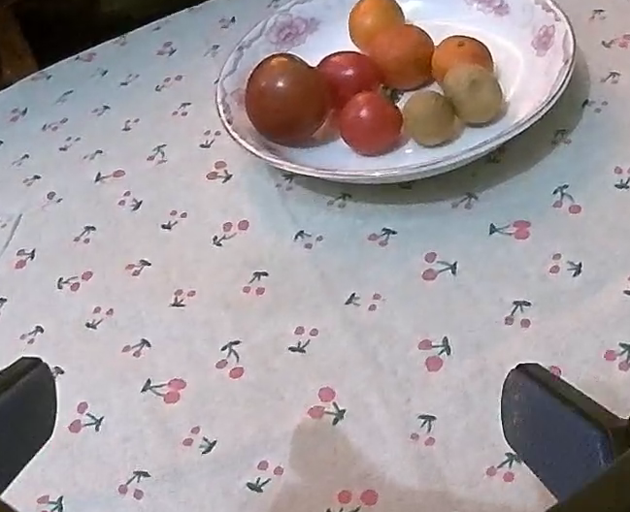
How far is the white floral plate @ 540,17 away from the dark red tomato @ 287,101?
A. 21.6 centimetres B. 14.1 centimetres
B. 14.1 centimetres
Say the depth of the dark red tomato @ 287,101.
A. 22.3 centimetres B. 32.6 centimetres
B. 32.6 centimetres
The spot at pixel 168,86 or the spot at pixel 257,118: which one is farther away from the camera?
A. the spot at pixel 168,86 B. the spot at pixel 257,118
A. the spot at pixel 168,86
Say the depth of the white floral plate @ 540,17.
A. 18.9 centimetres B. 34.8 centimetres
B. 34.8 centimetres
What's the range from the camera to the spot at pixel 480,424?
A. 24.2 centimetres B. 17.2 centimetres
A. 24.2 centimetres
